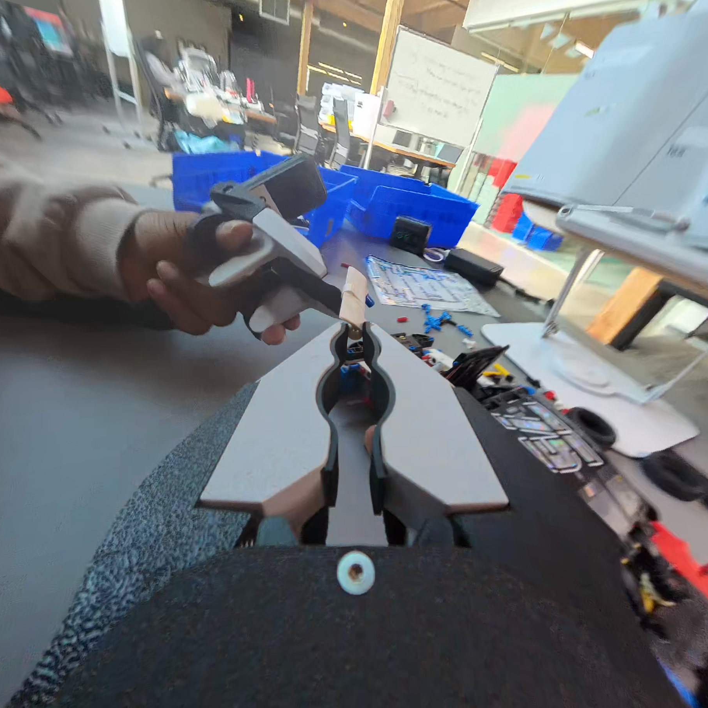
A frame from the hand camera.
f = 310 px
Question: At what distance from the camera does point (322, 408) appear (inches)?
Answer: 3.4 inches from the camera.

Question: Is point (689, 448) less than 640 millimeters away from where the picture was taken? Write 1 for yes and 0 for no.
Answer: 1

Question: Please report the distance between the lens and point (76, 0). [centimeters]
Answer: Roughly 390.3 centimeters from the viewpoint.

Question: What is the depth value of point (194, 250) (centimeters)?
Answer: 21.3 centimeters.

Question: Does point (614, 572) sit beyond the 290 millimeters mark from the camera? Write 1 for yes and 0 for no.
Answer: 0

